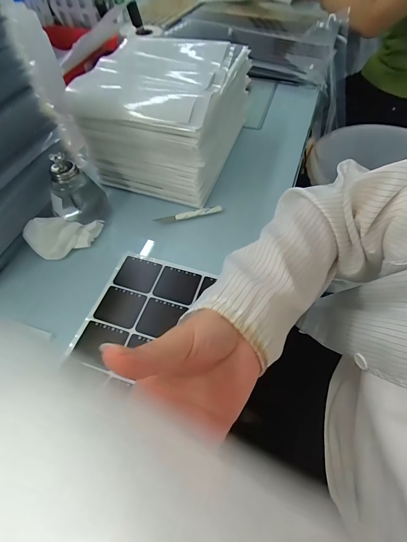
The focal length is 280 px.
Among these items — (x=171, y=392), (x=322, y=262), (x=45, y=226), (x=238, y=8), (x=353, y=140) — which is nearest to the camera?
(x=171, y=392)

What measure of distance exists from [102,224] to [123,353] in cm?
34.0

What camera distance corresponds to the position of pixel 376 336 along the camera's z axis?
0.947 feet

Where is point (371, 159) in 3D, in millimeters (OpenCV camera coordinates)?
(583, -387, 977)

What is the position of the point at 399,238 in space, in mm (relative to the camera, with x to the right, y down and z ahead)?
(177, -29, 255)

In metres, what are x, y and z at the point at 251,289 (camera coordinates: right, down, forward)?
(0.038, 0.015, 0.223)

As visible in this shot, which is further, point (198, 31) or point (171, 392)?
point (198, 31)

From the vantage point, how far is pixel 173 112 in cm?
46.7

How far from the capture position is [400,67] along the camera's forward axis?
89.9 cm

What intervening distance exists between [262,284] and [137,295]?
0.202 meters

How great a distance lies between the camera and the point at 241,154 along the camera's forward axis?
84.7 cm

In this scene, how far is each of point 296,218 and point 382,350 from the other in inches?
6.09

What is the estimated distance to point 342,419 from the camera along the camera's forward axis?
0.338m

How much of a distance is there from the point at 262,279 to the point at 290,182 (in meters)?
0.816

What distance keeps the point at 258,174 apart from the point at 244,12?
689 mm

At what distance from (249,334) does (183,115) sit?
40.0 centimetres

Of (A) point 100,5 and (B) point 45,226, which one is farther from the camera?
(A) point 100,5

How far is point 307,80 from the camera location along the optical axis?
0.661m

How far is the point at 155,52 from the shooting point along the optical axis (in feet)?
1.749

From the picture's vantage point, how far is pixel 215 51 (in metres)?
0.493

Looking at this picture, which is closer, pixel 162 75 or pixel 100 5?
pixel 162 75

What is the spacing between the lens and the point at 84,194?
447mm

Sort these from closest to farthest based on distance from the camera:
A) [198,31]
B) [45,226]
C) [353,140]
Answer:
[45,226] → [198,31] → [353,140]
